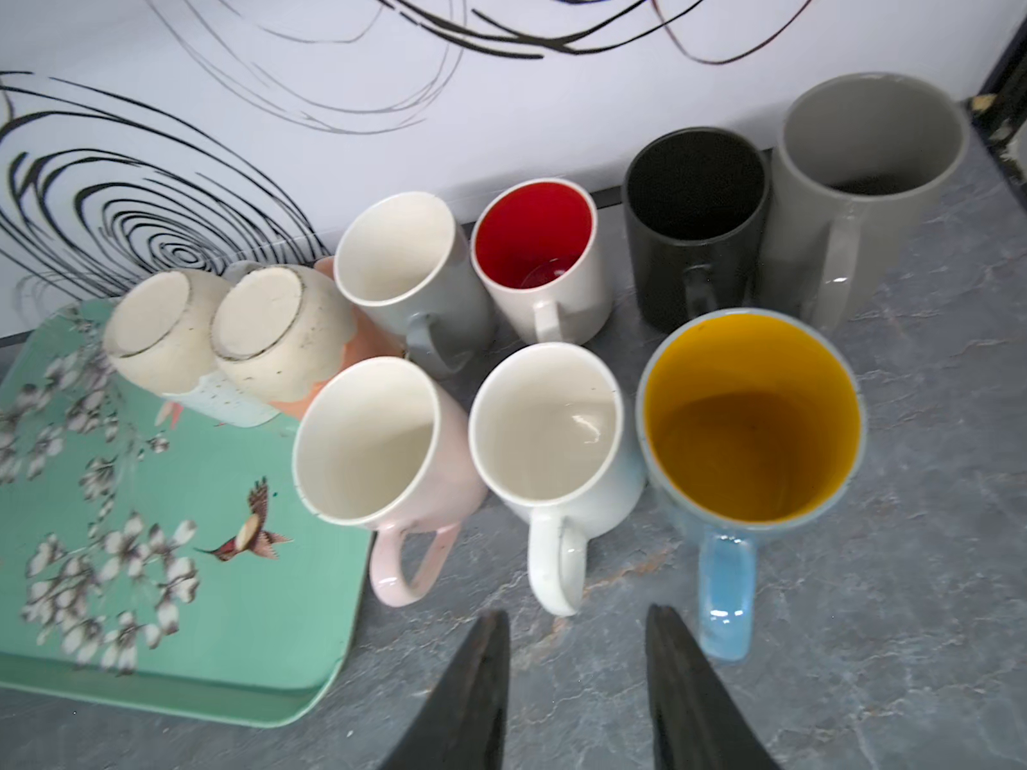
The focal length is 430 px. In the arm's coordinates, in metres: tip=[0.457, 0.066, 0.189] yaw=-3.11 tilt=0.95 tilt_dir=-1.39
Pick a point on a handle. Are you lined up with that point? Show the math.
Handle: pixel (729, 552)
Spot straight below the gripper: (639, 622)
Error right in the image ~ 0.042 m
Error up in the image ~ 0.023 m
Image right, in the arm's axes = (cos(yaw), sin(yaw)) = (cos(-3.11), sin(-3.11)) = (-1.000, -0.032)
Image up, in the arm's axes = (-sin(yaw), cos(yaw)) = (0.032, -1.000)
Move = error right * image right + error up * image up = 0.042 * (-1.000, -0.032) + 0.023 * (0.032, -1.000) = (-0.041, -0.024) m
Target = tip + move = (0.457, 0.066) + (-0.041, -0.024) = (0.416, 0.042) m
Length of the move = sqrt((-0.041)**2 + (-0.024)**2) = 0.048 m
Lined up (within 0.02 m)? 0.048 >= 0.02, so no
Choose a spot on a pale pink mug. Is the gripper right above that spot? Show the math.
Pale pink mug: pixel (382, 469)
Spot straight below the gripper: (639, 622)
Error right in the image ~ -0.152 m
Error up in the image ~ 0.077 m
Image right, in the arm's axes = (cos(yaw), sin(yaw)) = (cos(-3.11), sin(-3.11)) = (-1.000, -0.032)
Image up, in the arm's axes = (-sin(yaw), cos(yaw)) = (0.032, -1.000)
Move = error right * image right + error up * image up = -0.152 * (-1.000, -0.032) + 0.077 * (0.032, -1.000) = (0.154, -0.072) m
Target = tip + move = (0.457, 0.066) + (0.154, -0.072) = (0.611, -0.006) m
Length of the move = sqrt(0.154**2 + (-0.072)**2) = 0.170 m
Lined up (within 0.02 m)? 0.170 >= 0.02, so no
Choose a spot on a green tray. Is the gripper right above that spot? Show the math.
Green tray: pixel (117, 616)
Spot straight below the gripper: (639, 622)
Error right in the image ~ -0.383 m
Error up in the image ~ -0.003 m
Image right, in the arm's axes = (cos(yaw), sin(yaw)) = (cos(-3.11), sin(-3.11)) = (-1.000, -0.032)
Image up, in the arm's axes = (-sin(yaw), cos(yaw)) = (0.032, -1.000)
Move = error right * image right + error up * image up = -0.383 * (-1.000, -0.032) + (-0.003) * (0.032, -1.000) = (0.383, 0.015) m
Target = tip + move = (0.457, 0.066) + (0.383, 0.015) = (0.840, 0.081) m
Length of the move = sqrt(0.383**2 + 0.015**2) = 0.383 m
Lined up (within 0.02 m)? 0.383 >= 0.02, so no
